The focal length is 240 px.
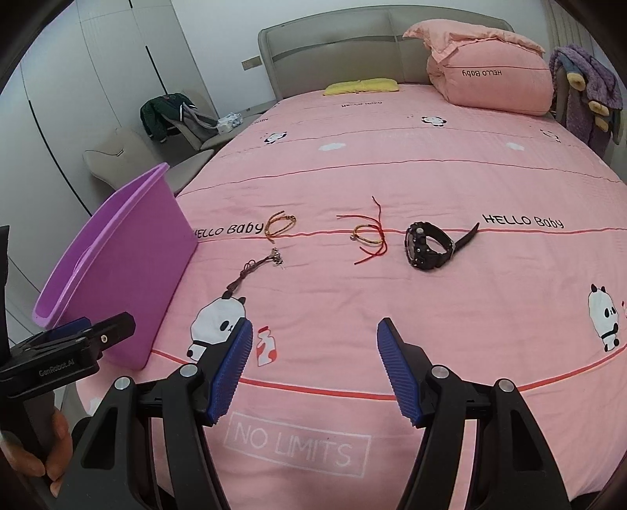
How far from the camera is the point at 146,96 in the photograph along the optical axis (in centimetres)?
101.8

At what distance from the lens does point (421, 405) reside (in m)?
0.06

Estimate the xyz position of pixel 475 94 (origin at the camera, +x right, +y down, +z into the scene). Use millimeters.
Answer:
(705, -761, 668)

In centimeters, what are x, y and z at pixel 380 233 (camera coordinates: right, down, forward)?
(9.9, -5.2, 35.7)

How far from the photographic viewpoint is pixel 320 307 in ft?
0.97

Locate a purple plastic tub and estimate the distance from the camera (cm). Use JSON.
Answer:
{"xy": [118, 271], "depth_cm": 25.6}

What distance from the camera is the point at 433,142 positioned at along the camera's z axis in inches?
21.21

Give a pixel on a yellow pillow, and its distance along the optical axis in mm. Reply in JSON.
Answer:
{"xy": [360, 86], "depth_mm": 1141}

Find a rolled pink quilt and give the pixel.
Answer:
(489, 75)

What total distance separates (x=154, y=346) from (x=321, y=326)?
279 millimetres

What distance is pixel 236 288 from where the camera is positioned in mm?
352

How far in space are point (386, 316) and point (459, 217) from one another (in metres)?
0.22

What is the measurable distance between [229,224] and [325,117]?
71.1 cm

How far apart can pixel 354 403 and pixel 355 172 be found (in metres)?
0.46

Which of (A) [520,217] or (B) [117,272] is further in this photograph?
(A) [520,217]

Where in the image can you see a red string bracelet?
[368, 234]

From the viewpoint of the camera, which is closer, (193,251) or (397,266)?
(397,266)

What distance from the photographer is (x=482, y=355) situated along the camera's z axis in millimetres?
198

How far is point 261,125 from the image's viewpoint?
1.02 metres

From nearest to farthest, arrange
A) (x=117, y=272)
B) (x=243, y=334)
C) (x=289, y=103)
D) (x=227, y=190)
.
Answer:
(x=243, y=334) → (x=117, y=272) → (x=227, y=190) → (x=289, y=103)

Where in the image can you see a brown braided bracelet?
(280, 224)

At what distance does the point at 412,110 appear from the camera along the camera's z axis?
77.2 cm

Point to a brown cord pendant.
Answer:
[254, 265]
